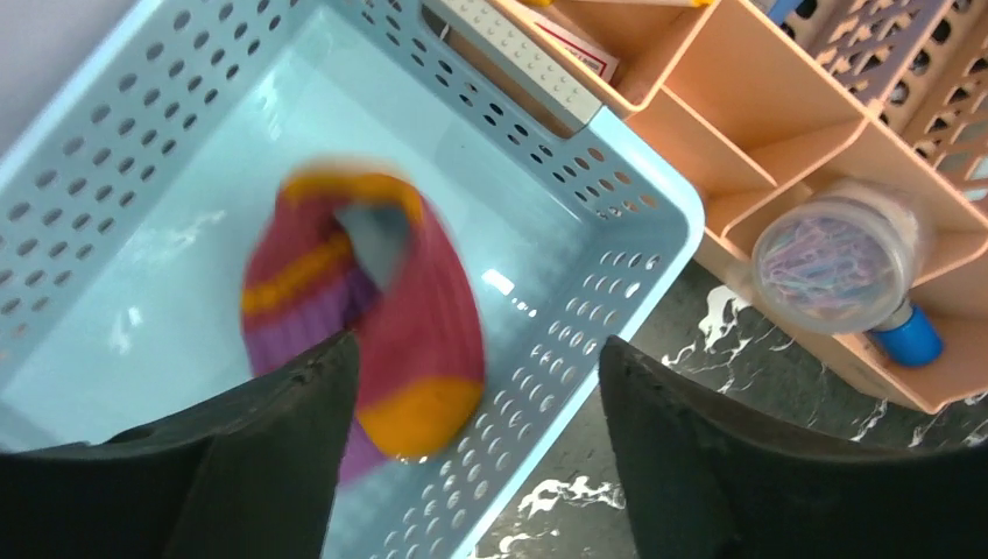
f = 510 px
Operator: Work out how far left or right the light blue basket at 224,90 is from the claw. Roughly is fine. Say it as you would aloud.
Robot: Left one hundred nineteen millimetres.
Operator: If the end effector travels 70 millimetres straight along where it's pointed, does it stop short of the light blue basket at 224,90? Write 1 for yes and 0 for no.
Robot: 1
